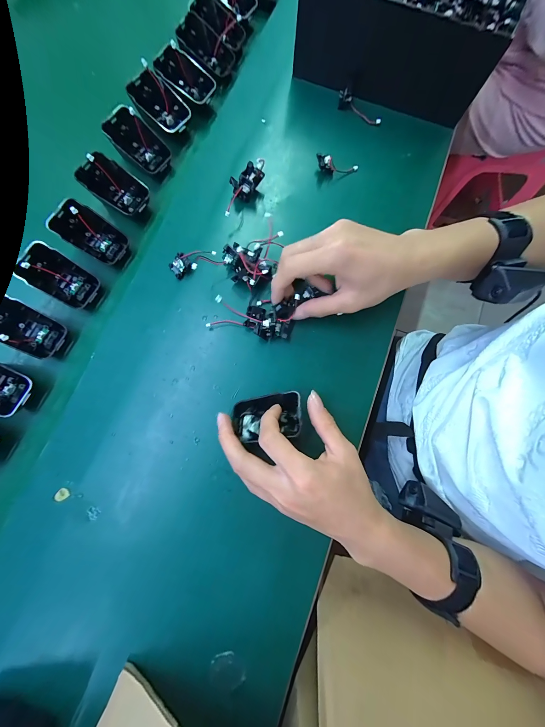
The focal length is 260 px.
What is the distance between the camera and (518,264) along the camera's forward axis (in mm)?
252

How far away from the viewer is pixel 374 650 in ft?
0.808

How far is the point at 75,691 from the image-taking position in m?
0.229

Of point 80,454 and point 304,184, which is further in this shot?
point 304,184

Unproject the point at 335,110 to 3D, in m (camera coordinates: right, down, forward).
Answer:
(0.085, -0.342, 0.344)

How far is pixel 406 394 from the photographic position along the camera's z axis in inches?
13.85

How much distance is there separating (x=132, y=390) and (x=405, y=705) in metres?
0.377

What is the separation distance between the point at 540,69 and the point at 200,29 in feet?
2.167

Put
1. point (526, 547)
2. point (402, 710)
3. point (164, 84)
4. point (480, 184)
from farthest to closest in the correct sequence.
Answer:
point (480, 184), point (164, 84), point (526, 547), point (402, 710)

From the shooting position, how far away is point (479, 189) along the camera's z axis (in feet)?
3.495

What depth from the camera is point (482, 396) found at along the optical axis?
0.262 metres

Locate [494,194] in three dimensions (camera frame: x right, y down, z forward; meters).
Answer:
(0.936, -0.713, 1.078)

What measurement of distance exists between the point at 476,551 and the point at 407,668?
127 mm

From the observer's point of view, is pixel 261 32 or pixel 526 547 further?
pixel 261 32

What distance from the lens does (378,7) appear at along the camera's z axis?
0.275 m

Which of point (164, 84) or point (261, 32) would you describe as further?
point (261, 32)

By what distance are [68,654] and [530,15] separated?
3.494 ft

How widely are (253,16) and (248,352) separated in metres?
0.498

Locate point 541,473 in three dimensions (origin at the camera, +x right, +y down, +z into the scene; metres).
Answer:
(0.220, 0.090, 0.209)

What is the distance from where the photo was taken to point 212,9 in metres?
0.347

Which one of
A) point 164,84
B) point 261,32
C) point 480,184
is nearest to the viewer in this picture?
point 164,84

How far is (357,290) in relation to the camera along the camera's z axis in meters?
0.233

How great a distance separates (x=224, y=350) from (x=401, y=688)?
0.352 meters
